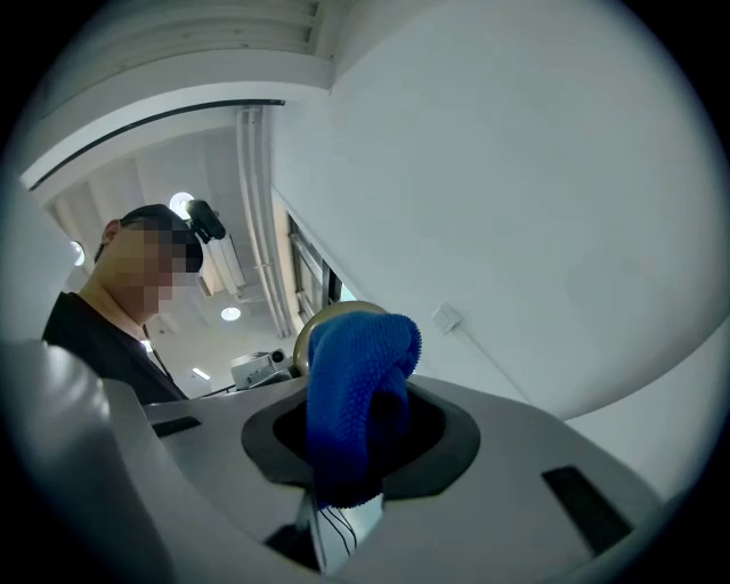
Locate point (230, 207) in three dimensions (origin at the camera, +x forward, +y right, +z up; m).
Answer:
(2.767, -2.726, 1.633)

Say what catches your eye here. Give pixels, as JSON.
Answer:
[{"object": "bowl", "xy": [332, 313]}, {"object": "cloth", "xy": [351, 383]}]

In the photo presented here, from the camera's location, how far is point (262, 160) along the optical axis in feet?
7.332

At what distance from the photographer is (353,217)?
89.2 cm

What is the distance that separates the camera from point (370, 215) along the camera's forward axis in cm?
77.1

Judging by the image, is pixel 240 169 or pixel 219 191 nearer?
pixel 240 169

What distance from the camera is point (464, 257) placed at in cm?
47.7

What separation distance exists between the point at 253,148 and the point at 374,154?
9.412ft

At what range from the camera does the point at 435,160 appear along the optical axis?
17.27 inches

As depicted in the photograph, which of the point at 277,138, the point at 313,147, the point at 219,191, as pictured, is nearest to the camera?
the point at 313,147

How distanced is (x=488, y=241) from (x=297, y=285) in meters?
4.264

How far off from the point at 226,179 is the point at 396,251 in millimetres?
3794

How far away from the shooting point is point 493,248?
0.398 metres

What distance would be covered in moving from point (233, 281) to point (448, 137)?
4.730m

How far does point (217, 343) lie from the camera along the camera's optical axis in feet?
13.073

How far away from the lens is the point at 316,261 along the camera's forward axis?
2561 millimetres

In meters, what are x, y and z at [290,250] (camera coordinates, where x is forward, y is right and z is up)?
(3.447, -1.613, 0.800)

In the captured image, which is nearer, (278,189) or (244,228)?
(278,189)
